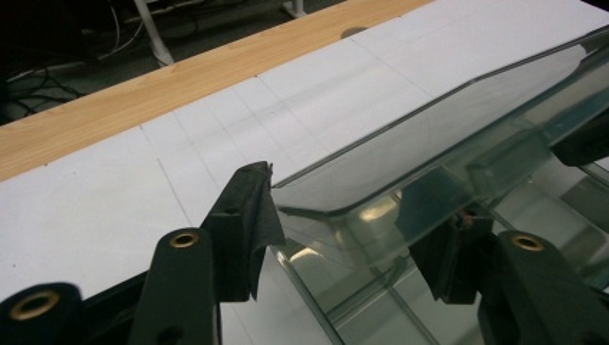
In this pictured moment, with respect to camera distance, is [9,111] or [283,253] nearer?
[283,253]

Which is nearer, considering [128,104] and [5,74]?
[128,104]

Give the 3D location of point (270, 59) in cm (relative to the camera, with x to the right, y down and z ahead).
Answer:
(-4.0, -13.3, 36.6)

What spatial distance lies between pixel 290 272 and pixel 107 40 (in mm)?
1796

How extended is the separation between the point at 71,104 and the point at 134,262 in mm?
227

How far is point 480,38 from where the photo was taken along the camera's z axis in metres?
0.351

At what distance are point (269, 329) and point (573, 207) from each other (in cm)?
22.2

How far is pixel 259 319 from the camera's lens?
0.185 metres

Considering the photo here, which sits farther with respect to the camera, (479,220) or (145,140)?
(145,140)

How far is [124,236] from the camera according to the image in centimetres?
21.9

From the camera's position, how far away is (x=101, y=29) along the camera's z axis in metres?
1.449

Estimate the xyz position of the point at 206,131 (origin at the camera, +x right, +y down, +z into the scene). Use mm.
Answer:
(-88, -37, 276)

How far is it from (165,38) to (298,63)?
1601mm

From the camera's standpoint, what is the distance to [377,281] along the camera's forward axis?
195 millimetres

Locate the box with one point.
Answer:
(401, 178)

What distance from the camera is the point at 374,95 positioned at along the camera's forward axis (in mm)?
299

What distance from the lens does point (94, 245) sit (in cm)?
21.5

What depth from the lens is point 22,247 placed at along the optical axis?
21.5 centimetres
